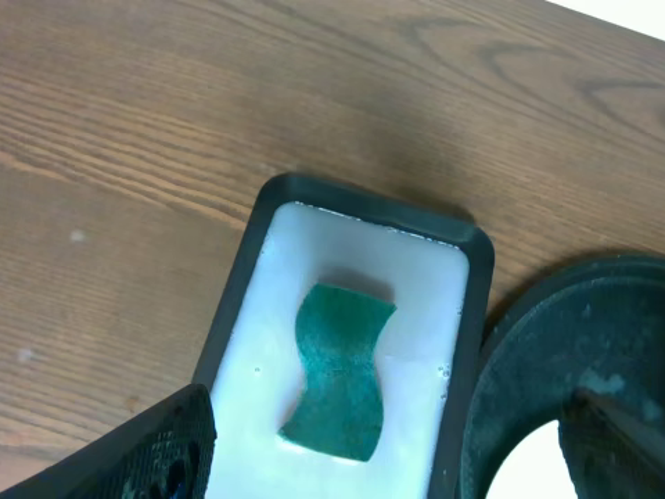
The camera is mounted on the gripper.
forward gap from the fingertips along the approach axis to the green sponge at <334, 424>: 0.15 m.
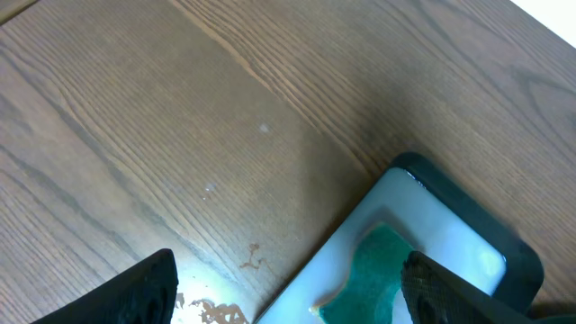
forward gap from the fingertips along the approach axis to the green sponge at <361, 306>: 0.13 m.
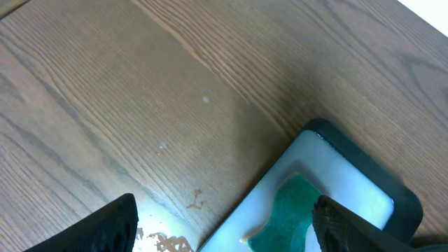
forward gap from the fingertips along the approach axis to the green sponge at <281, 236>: 0.12 m.
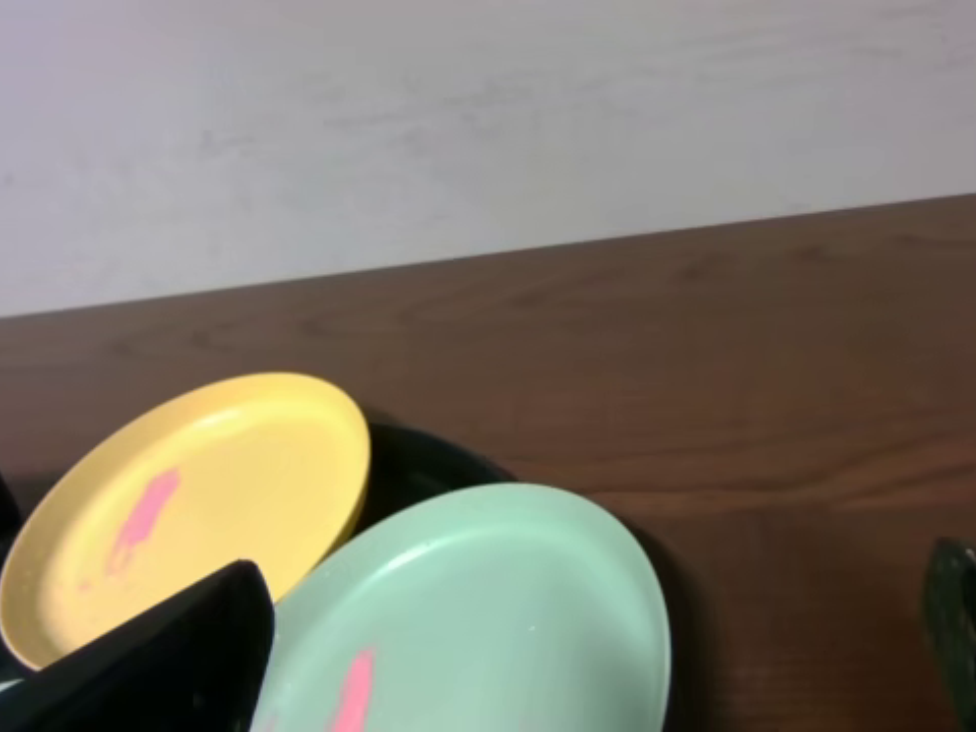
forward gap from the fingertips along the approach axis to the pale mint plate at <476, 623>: 0.13 m.
